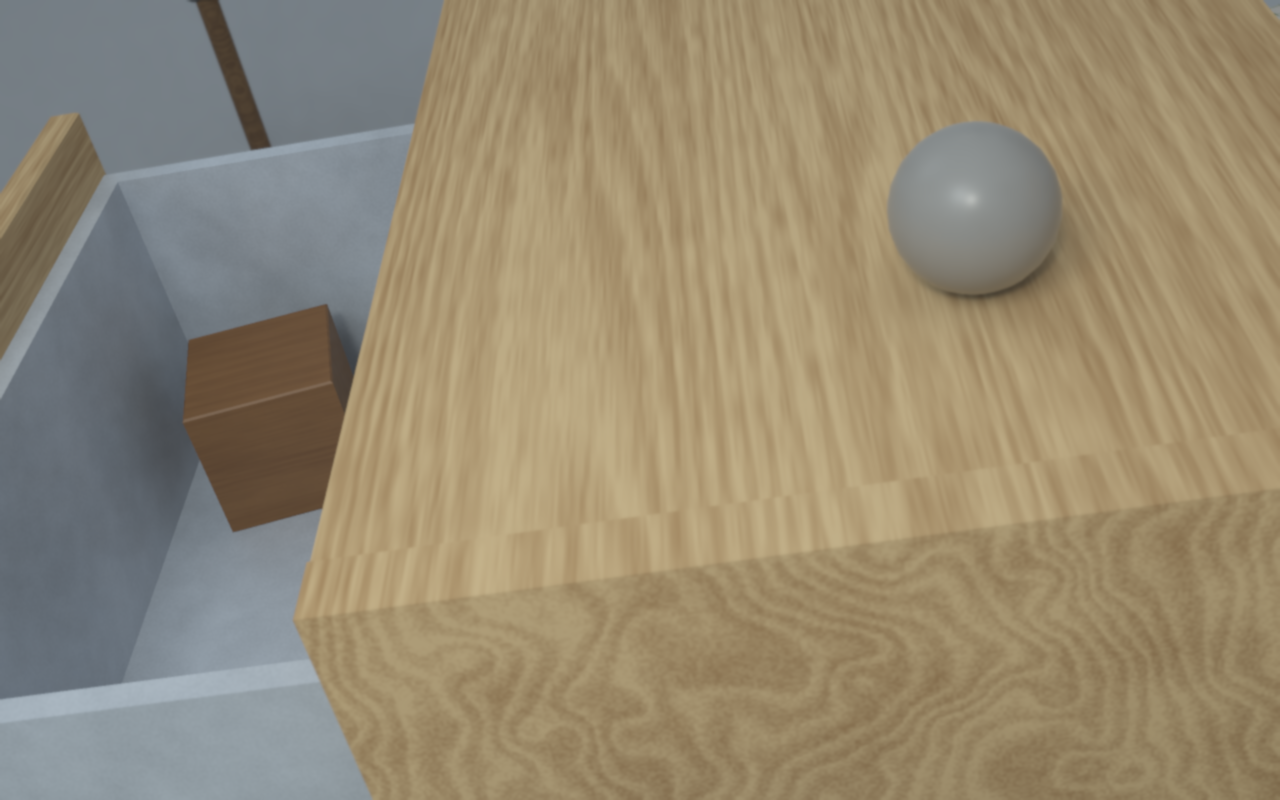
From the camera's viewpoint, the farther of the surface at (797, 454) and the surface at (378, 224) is the surface at (378, 224).
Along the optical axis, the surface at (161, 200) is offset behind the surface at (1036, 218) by 27.2cm.
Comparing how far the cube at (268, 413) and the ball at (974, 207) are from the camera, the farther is the cube.
